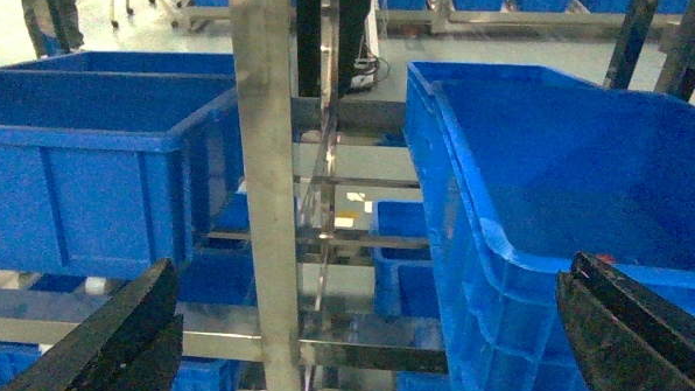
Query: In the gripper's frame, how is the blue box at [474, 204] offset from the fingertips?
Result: 3.8 inches right; 5.4 inches down; 8.1 inches forward
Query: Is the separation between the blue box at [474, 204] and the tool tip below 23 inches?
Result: Yes
